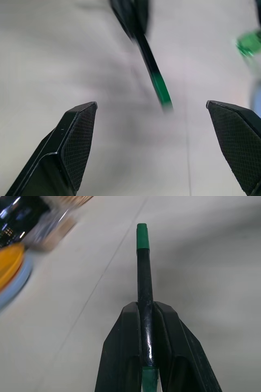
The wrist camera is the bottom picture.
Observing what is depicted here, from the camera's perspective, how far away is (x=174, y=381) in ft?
0.204

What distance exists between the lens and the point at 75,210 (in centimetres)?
53.7

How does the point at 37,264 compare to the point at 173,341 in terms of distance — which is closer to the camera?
the point at 173,341

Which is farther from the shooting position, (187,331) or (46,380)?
(46,380)

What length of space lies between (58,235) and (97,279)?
25.2 centimetres

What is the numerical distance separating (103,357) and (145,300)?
0.041 meters

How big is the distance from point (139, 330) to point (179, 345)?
1.7 centimetres

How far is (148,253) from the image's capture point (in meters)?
0.118

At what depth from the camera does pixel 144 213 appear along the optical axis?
1.087 feet

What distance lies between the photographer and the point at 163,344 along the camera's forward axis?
0.066 metres

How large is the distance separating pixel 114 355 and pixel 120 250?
254 mm

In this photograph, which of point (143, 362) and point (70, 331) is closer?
point (143, 362)

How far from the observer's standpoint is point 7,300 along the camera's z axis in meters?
0.368

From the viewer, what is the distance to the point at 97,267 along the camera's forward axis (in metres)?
0.293

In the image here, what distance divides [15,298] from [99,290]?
0.241 meters

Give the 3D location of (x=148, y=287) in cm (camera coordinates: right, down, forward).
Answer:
(1.1, -0.4, 9.9)

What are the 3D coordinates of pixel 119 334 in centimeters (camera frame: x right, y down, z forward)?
(-0.5, 1.7, 6.9)

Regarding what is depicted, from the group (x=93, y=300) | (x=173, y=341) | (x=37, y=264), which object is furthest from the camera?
(x=37, y=264)

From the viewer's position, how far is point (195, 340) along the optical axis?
67 millimetres

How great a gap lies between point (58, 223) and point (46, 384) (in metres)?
0.413

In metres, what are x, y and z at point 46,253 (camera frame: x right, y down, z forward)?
(-0.231, -0.114, 0.441)

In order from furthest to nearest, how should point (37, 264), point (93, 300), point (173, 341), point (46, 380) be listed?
point (37, 264) > point (93, 300) > point (46, 380) > point (173, 341)

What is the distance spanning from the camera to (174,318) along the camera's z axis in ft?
0.240
